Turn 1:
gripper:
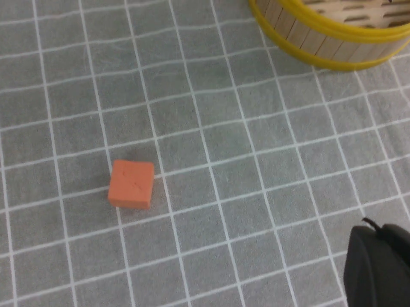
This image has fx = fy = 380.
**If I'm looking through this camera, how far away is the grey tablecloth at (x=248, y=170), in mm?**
401 mm.

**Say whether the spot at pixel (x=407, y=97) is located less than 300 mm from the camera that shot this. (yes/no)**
No.

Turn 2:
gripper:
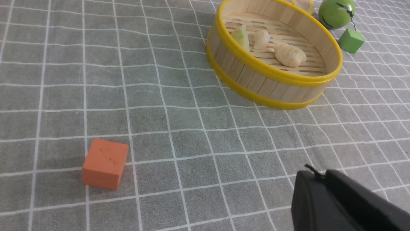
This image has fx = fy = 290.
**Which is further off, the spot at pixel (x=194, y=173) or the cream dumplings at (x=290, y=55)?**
The cream dumplings at (x=290, y=55).

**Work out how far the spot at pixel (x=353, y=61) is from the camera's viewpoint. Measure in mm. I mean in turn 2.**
671 mm.

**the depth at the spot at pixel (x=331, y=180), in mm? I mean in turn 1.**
408 mm.

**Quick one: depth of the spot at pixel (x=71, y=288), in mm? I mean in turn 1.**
345 mm.

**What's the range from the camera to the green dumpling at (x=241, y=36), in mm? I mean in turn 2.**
469 mm.

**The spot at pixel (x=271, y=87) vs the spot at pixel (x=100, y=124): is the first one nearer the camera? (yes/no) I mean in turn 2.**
No.

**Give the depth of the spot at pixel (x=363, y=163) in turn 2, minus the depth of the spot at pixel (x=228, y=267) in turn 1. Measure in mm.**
88 mm.

